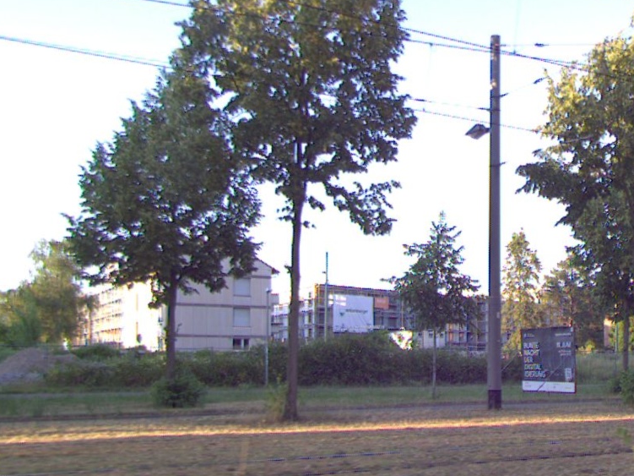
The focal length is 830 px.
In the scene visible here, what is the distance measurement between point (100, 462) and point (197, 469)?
161cm

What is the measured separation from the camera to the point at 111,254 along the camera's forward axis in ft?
91.4

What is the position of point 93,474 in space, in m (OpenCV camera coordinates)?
(-2.25, 2.34, 8.87)

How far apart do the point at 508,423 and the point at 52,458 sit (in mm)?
7410

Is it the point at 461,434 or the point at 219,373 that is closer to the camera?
the point at 461,434

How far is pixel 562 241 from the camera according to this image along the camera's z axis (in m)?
35.9

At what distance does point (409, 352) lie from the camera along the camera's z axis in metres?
43.5

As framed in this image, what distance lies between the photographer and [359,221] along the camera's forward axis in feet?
61.2

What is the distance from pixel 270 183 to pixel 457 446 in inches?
293

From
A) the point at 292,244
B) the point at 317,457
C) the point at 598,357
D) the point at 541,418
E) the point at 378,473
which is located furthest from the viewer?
the point at 598,357

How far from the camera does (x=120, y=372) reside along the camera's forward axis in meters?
38.4

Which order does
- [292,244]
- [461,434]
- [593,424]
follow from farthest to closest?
[292,244], [593,424], [461,434]

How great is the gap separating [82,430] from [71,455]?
4.14m

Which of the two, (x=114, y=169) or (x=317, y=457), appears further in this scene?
(x=114, y=169)

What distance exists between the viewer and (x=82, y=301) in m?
77.4

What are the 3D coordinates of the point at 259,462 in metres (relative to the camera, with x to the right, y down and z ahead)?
(-0.64, 2.46, 9.54)

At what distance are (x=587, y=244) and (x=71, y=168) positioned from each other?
20693 millimetres

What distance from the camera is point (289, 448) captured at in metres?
10.9

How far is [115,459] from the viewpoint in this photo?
1015cm

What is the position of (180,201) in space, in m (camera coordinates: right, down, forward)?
(-4.52, -1.13, 30.14)

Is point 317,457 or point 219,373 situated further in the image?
point 219,373

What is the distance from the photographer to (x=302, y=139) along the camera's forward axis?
19745mm

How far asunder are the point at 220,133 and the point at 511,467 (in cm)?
1002
